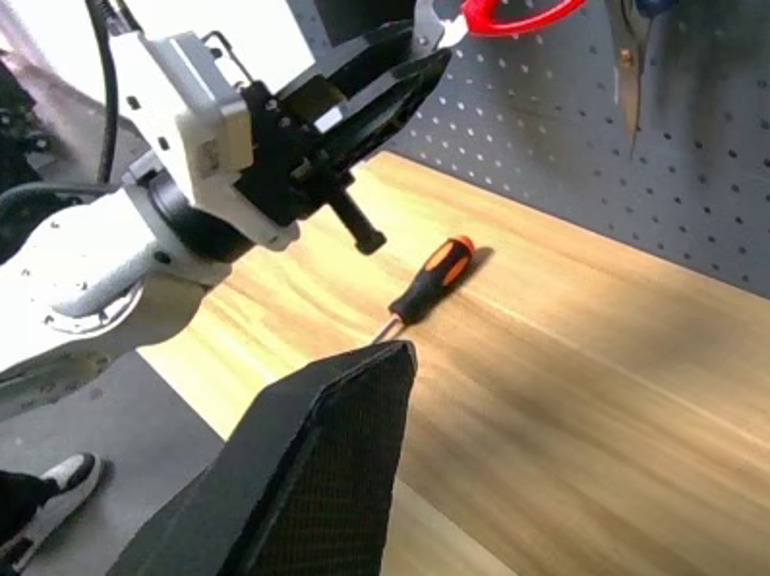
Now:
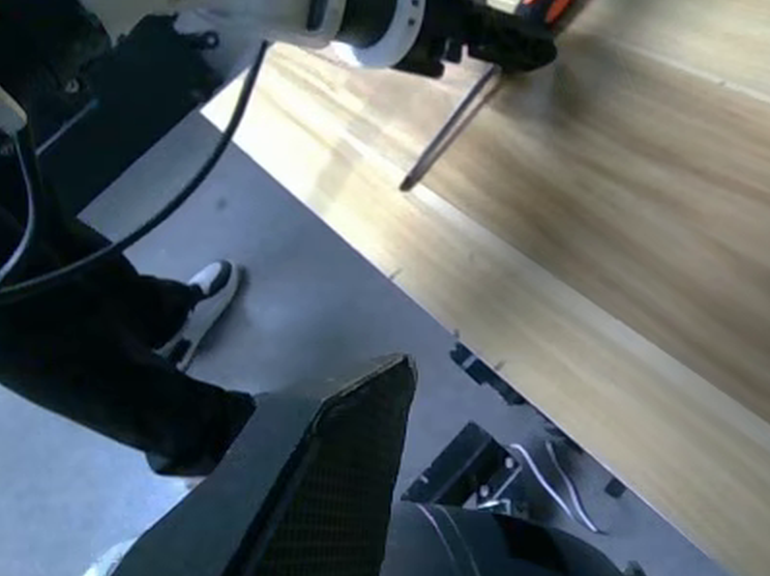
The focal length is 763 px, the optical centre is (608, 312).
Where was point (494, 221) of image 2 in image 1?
hidden
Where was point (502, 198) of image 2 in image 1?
hidden
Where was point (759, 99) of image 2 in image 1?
[606, 365]
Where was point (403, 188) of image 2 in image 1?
hidden
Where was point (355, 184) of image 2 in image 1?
hidden
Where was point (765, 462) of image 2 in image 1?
out of view
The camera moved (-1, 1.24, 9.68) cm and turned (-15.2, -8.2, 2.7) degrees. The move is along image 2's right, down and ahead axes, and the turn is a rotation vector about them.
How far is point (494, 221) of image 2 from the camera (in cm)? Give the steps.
In image 1: hidden, so can't triangulate
Estimated depth ≈ 43.2 cm
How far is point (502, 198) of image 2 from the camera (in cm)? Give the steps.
In image 1: hidden, so can't triangulate
Estimated depth ≈ 44.0 cm
